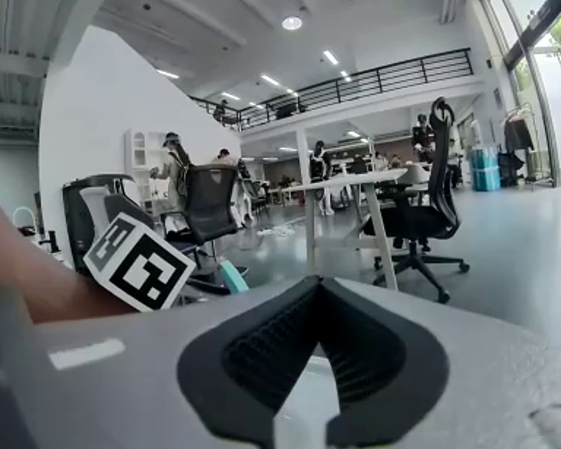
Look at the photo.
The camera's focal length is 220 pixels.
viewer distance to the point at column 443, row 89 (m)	3.79
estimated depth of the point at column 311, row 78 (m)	6.06
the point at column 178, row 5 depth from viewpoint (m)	3.90
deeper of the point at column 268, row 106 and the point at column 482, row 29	point at column 268, row 106
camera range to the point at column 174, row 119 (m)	3.85
